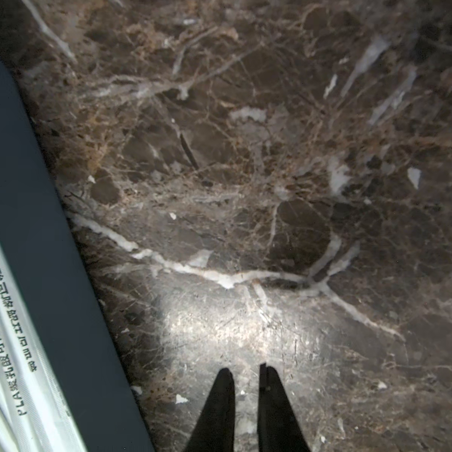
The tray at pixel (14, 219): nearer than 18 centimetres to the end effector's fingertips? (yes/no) yes
